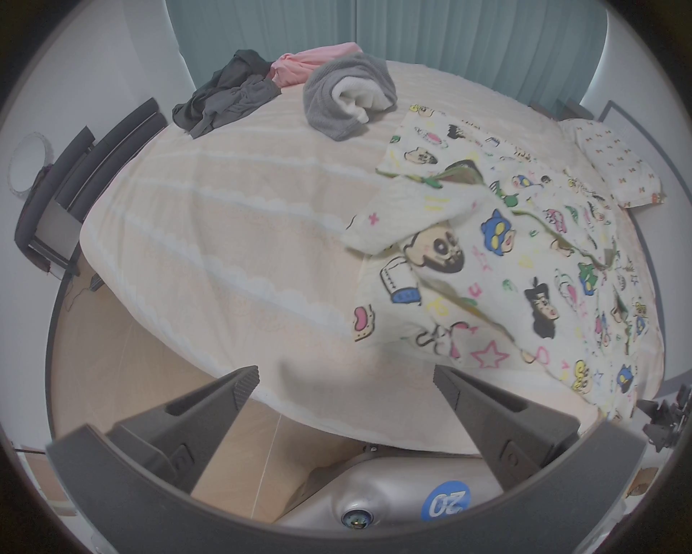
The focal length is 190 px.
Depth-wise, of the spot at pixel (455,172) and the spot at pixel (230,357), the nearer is the spot at pixel (230,357).
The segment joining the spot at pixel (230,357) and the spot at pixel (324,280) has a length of 0.095 meters.
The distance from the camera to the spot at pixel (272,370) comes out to 0.119 meters.
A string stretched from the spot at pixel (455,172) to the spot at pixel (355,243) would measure 0.133 meters.
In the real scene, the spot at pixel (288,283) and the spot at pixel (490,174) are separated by 0.274 meters, point to point.
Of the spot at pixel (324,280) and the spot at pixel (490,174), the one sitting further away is the spot at pixel (490,174).
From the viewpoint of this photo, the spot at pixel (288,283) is 0.139 meters away.
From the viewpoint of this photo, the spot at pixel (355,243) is 0.130 meters away.
